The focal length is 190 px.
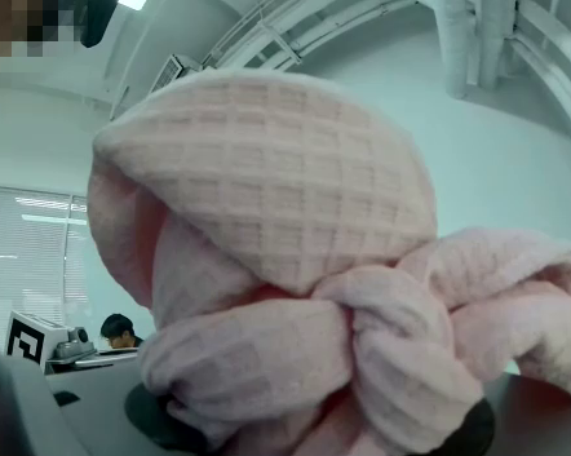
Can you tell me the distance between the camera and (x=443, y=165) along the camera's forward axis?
787 millimetres

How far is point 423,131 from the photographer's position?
869mm

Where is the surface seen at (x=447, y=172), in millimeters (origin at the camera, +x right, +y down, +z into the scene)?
(790, -295, 772)

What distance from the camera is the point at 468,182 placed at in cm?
70.2

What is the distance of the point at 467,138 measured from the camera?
0.716 metres

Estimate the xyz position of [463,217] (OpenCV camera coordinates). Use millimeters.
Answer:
(820, -67, 704)

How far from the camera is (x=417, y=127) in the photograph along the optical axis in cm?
88.9

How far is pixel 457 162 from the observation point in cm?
74.1

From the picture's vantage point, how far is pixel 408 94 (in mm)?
932

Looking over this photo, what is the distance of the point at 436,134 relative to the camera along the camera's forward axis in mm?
822

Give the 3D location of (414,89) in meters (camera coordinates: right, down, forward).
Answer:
(0.747, -0.857, 0.913)

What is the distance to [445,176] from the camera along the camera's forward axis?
0.779m
